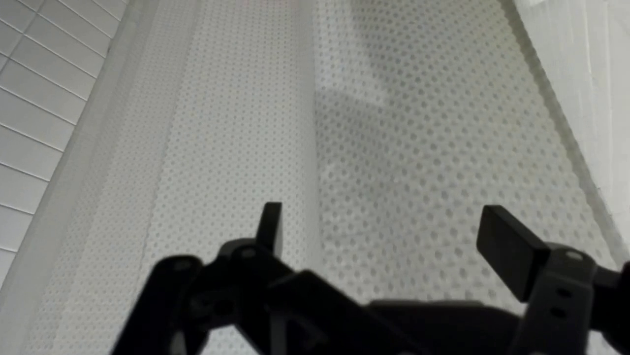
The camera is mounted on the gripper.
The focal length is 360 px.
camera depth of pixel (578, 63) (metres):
0.65
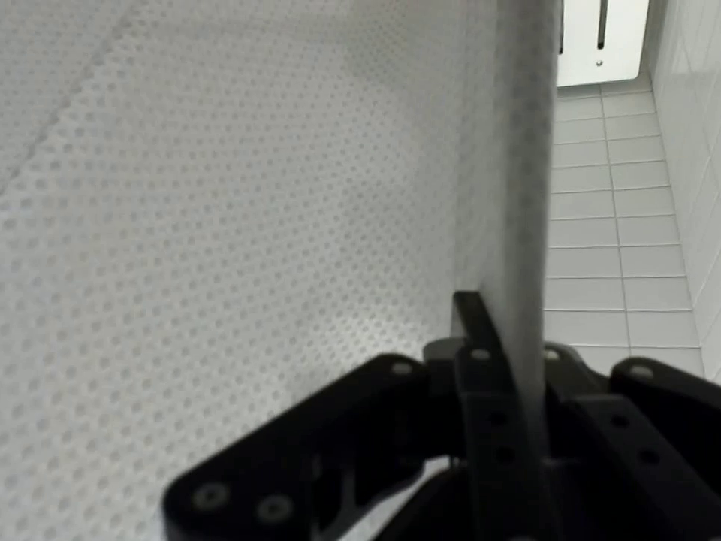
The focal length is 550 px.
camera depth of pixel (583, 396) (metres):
0.10
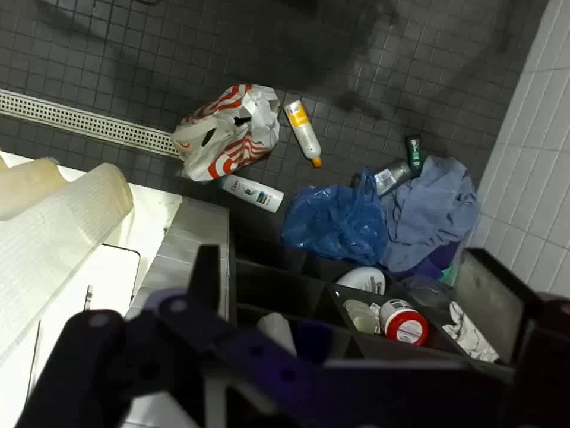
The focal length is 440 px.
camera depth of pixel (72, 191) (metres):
0.89
